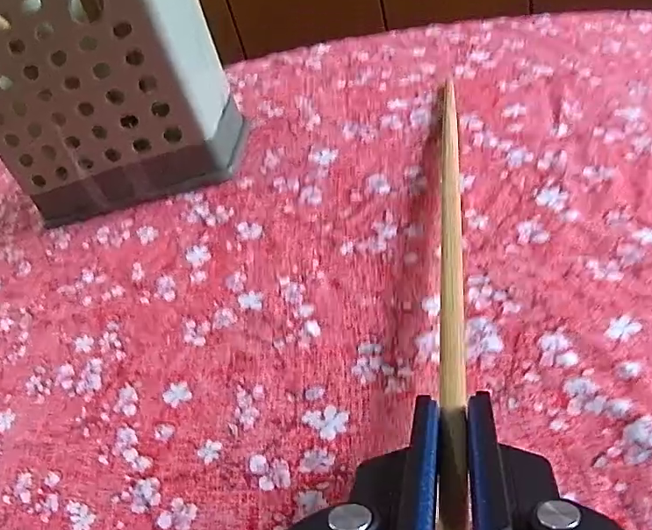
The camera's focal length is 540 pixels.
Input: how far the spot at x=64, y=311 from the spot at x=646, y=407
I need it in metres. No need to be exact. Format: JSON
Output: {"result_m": 0.24}
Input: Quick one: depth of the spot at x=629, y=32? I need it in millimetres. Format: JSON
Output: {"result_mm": 278}
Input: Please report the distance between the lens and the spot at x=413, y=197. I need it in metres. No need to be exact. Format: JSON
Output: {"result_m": 0.22}
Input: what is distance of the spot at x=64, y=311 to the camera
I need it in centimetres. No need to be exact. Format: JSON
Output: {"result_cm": 23}
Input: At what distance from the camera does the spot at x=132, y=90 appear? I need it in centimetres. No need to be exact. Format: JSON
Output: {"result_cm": 23}
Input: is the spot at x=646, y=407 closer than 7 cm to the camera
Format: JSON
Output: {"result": false}
